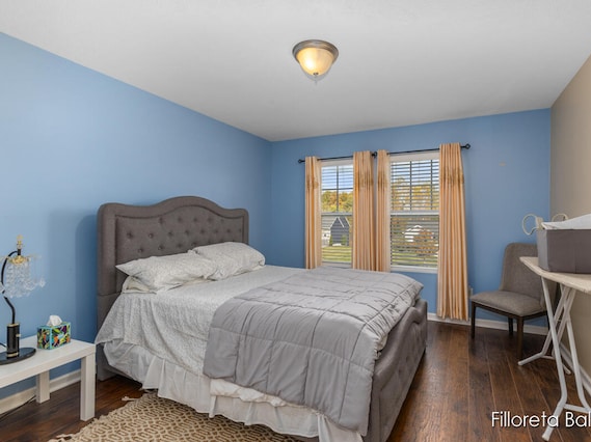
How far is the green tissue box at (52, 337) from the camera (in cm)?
197.8
